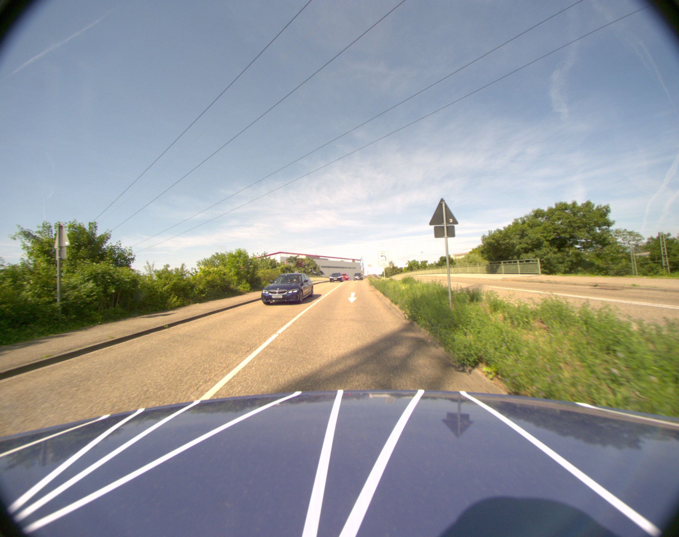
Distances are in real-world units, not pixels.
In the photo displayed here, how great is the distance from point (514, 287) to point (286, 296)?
11250 mm

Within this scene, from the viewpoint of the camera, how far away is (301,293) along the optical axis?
37.1ft

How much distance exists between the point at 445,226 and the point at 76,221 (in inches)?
847

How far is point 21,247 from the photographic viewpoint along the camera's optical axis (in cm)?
1478

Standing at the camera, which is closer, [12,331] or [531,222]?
[12,331]

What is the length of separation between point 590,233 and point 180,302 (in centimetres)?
2940

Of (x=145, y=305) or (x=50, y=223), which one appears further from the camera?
(x=50, y=223)

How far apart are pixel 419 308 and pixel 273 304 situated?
808 centimetres

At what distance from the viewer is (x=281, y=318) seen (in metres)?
8.35

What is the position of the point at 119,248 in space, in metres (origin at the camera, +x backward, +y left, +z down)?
(-17.00, 15.78, -1.58)

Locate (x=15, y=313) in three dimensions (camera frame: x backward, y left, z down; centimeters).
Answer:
(-579, 791, 103)

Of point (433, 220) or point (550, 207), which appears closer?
point (433, 220)

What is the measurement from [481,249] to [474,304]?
2296 centimetres

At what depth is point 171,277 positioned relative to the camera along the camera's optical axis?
1170 centimetres

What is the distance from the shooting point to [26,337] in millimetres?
5746

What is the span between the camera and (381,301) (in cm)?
1148

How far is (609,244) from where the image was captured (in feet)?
66.4

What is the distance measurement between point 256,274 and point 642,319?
65.7ft

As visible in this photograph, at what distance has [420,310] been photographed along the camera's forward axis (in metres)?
5.97

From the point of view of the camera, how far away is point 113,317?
8.21m

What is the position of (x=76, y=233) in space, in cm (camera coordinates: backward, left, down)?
(-1515, 1678, -239)

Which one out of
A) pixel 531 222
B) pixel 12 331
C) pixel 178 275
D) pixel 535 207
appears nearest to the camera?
pixel 12 331

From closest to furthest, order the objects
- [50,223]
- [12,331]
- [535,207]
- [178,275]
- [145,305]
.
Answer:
[12,331], [145,305], [178,275], [50,223], [535,207]
